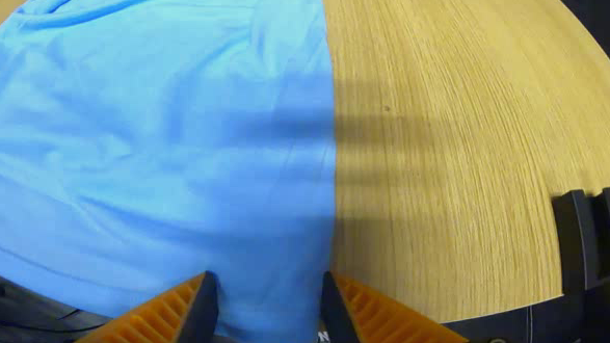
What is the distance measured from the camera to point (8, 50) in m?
0.184

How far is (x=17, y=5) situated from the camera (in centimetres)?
23.1

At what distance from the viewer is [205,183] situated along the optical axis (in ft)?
0.511

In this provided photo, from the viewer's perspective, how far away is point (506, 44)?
0.238 m

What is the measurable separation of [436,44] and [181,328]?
0.257m

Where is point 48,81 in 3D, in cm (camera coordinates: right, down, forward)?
(-17.8, -6.7, 17.4)

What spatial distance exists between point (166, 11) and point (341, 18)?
0.140 meters

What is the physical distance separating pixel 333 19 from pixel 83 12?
0.213 meters

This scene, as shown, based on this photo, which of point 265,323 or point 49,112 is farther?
point 49,112

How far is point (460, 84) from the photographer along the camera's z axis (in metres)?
0.206

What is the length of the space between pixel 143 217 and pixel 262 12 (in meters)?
0.184

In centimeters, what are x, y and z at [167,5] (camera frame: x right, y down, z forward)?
(-11.0, -15.3, 22.4)

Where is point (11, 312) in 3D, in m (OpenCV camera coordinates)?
(-0.811, 0.508, 0.595)

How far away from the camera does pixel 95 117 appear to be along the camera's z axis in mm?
166

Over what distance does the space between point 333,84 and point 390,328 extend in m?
0.154

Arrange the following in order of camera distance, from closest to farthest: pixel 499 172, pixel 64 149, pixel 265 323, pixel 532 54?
pixel 265 323 → pixel 64 149 → pixel 499 172 → pixel 532 54

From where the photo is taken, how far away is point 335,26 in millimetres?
225

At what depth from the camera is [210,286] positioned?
12.9cm

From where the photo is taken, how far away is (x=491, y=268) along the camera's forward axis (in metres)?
0.148

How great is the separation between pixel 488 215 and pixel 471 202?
1.4 centimetres

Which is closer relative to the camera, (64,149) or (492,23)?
(64,149)

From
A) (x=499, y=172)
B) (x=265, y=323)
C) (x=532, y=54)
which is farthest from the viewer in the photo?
(x=532, y=54)
